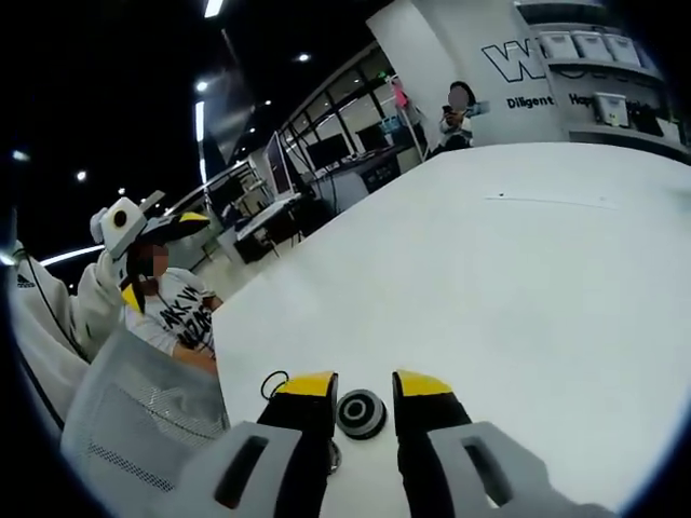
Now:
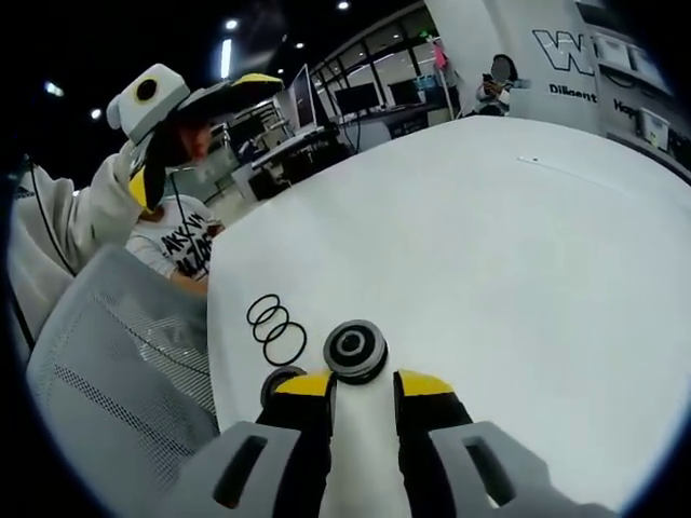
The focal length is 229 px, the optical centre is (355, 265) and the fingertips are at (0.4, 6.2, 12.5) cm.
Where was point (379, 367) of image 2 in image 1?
[380, 426]
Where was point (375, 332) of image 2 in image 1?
[374, 400]
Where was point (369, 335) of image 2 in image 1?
[369, 402]
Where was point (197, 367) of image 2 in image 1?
[211, 435]
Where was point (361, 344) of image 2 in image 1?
[363, 410]
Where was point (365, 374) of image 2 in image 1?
[368, 433]
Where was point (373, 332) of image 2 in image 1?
[372, 400]
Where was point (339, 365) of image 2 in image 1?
[346, 426]
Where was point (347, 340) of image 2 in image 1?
[351, 407]
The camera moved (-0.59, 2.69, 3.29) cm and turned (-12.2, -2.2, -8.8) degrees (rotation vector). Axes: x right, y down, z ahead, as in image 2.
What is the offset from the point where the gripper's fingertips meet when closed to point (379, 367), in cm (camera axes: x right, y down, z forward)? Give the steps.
In image 1: (380, 426)
Lens distortion: too large to triangulate
Depth: about 13.5 cm
Right of the camera: about 1.5 cm
Down from the camera: about 6.5 cm
Offset = (right, down, depth) - fingertips = (1.5, 6.5, 13.5) - (0.4, 6.2, 12.5) = (1.1, 0.3, 1.0) cm
Between the fingers? maybe
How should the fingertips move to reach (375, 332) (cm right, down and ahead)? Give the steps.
In image 1: (374, 400)
Lens distortion: too large to triangulate
Depth: about 14.3 cm
Right of the camera: about 1.3 cm
Down from the camera: about 4.4 cm
Offset = (right, down, depth) - fingertips = (1.3, 4.4, 14.3) - (0.4, 6.2, 12.5) = (0.9, -1.8, 1.8) cm
Between the fingers? no
